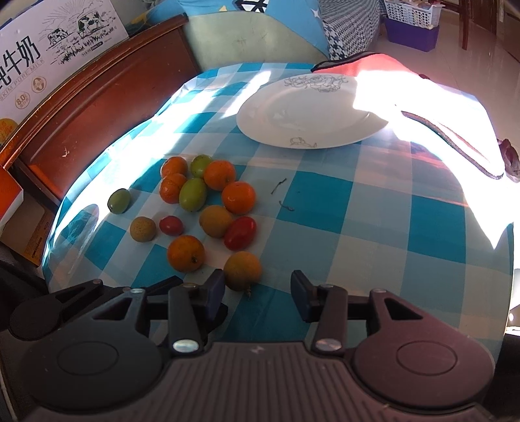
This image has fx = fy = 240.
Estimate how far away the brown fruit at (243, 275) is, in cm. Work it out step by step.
Physical span ≈ 2.8 cm
Endpoints: (239, 252), (246, 290)
Apparent span = sqrt((246 - 239)^2 + (290 - 252)^2) = 39 px
Distance from the camera = focal length * physical span / apparent span = 240 * 2.8 / 39 = 17.2 cm
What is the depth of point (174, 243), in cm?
18.8
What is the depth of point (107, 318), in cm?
6.8
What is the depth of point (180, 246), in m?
0.184
